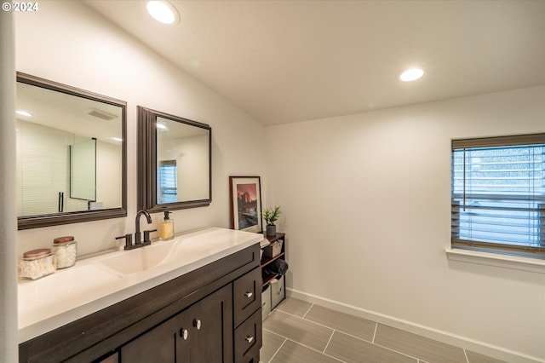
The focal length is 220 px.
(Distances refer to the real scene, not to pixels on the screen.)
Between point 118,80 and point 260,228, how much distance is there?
1.93 meters

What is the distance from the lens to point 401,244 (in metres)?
2.08

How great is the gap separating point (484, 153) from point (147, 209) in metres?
2.71

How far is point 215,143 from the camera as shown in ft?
6.93

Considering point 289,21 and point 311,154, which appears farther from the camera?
point 311,154

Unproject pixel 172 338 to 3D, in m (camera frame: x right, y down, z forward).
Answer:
(-0.49, 0.76, 1.06)

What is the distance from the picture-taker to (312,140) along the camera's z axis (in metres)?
2.54

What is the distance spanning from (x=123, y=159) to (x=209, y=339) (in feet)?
3.97

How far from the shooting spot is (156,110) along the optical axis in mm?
1606

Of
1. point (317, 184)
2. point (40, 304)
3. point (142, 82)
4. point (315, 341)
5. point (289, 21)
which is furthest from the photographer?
point (317, 184)

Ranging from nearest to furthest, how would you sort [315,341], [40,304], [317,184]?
[40,304], [315,341], [317,184]

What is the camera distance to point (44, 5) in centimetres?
113

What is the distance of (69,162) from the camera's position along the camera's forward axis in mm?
1188

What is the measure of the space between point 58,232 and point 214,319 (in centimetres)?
97

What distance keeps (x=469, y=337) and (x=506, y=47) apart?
2202 mm

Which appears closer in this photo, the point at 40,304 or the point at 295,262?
the point at 40,304

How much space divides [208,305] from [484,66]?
91.8 inches

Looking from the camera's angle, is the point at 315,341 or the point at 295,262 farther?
the point at 295,262

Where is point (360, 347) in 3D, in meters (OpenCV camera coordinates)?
(0.76, 1.42, 1.87)

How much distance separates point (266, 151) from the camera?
9.35ft

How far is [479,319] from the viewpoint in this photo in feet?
5.93

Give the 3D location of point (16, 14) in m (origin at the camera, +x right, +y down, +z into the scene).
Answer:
(-1.25, -0.81, 1.07)

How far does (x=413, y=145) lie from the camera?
2016mm
